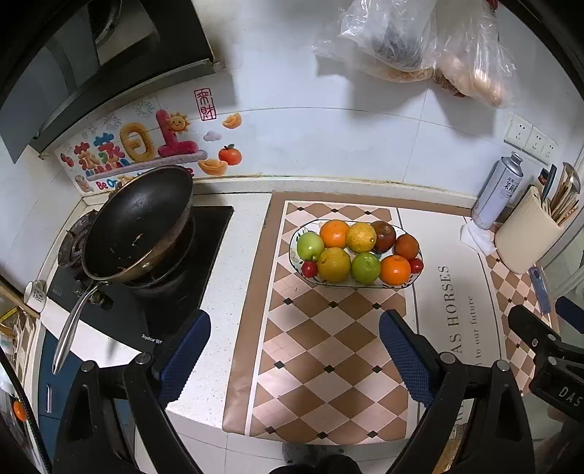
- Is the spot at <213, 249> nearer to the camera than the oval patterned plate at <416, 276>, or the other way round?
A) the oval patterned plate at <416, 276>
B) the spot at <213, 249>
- A
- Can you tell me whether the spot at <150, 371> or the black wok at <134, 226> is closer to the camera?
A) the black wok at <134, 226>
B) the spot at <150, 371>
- B
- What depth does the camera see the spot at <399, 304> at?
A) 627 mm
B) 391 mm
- B
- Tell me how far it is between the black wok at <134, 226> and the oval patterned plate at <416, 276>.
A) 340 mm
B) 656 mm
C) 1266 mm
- B
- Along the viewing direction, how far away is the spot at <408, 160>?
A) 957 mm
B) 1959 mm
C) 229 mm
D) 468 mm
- D
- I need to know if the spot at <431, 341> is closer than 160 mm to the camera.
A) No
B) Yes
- A
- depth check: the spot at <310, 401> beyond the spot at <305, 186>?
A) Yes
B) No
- B
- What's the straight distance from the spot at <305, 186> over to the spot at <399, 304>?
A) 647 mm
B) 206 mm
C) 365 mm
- C
